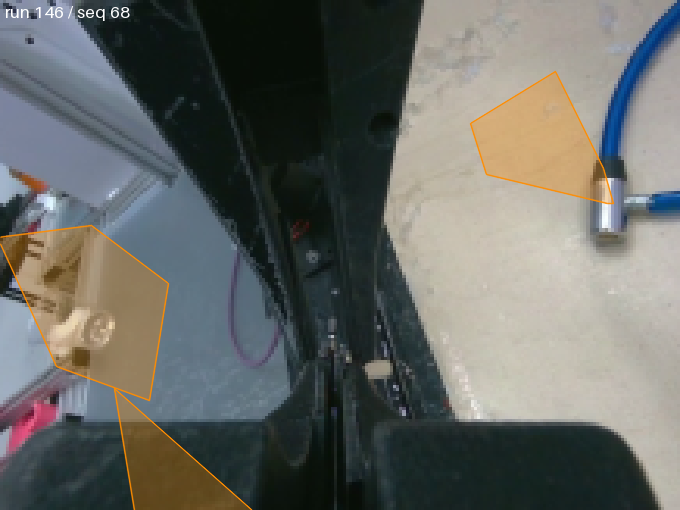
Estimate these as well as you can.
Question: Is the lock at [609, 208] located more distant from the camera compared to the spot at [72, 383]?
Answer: no

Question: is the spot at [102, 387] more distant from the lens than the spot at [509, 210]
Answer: yes

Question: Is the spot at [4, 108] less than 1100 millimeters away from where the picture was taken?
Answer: yes

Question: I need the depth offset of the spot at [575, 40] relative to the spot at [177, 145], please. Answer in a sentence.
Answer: The spot at [575, 40] sits 301 millimeters further back.

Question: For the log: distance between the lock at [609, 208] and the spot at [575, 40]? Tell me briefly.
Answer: Close to 188 millimeters.

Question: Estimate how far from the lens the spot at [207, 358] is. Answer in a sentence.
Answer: The depth is 549 millimeters.

